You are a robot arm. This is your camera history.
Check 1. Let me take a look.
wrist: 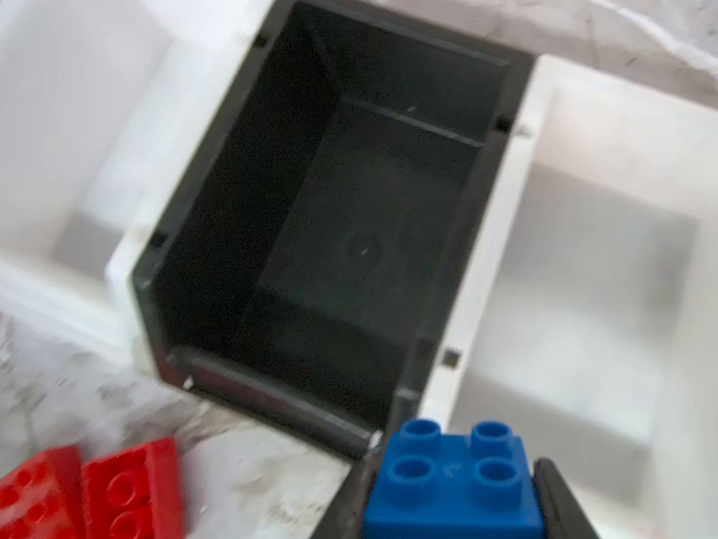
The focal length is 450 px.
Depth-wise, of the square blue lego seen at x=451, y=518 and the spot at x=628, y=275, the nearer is the square blue lego seen at x=451, y=518.
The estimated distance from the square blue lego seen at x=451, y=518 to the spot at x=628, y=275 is 0.192m.
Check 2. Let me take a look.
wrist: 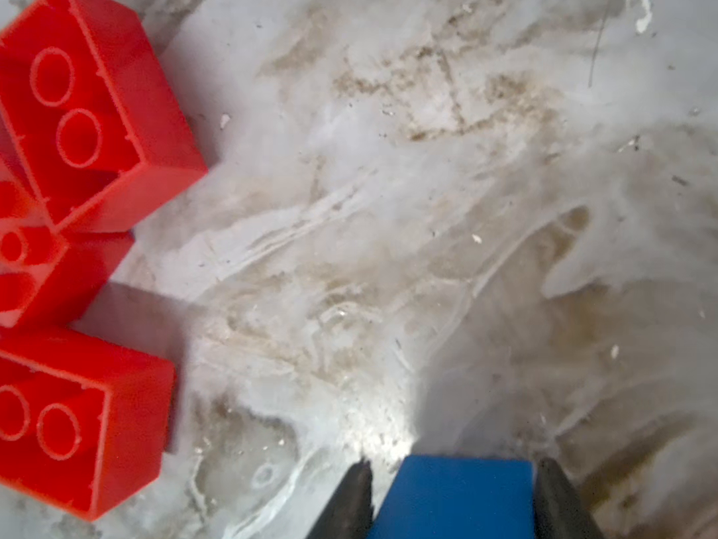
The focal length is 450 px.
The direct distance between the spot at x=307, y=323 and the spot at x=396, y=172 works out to 0.045m.
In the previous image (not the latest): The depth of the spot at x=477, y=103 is 0.210m.
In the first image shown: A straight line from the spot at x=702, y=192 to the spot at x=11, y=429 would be 0.375m long.
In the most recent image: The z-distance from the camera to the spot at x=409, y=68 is 0.108m.
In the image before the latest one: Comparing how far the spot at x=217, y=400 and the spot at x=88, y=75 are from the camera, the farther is the spot at x=88, y=75.
